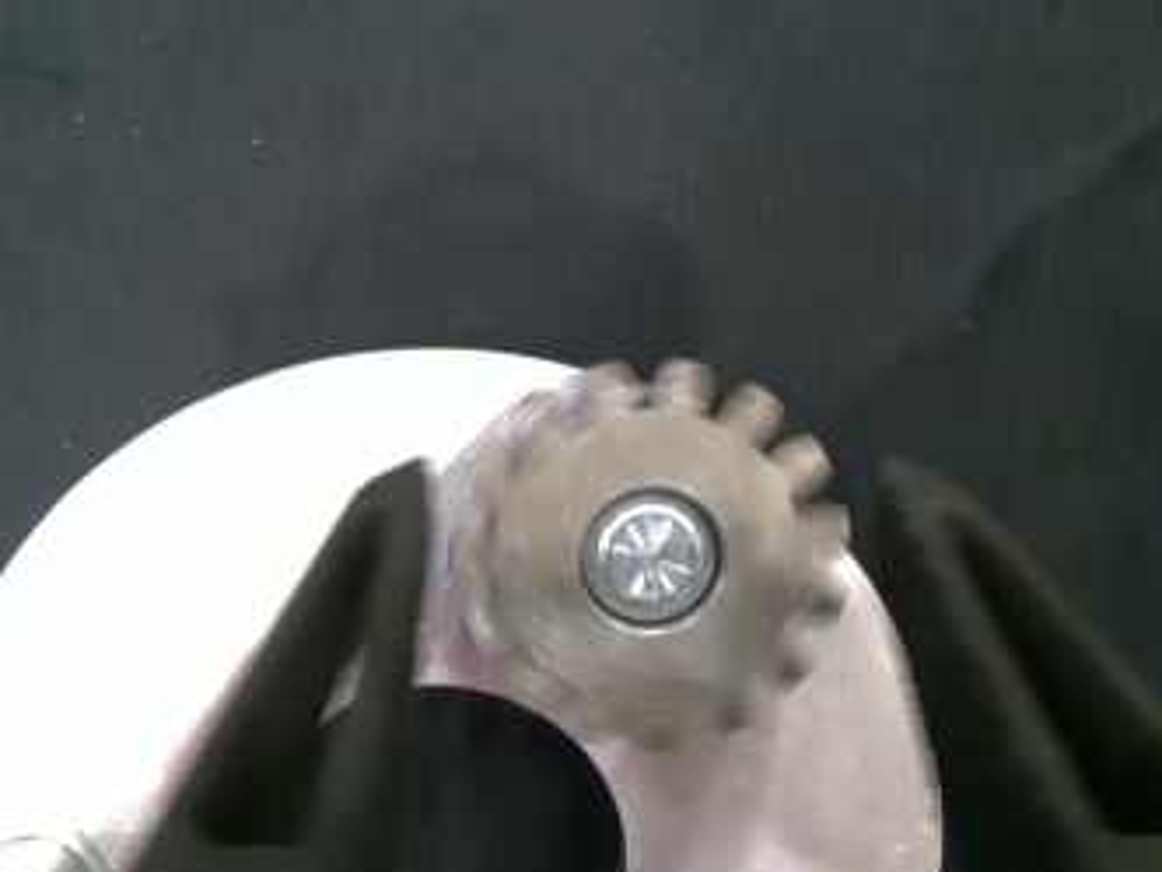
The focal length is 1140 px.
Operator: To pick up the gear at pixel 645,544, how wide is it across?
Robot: 4.0 cm or so.
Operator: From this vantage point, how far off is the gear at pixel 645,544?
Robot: Maybe 11.4 cm.
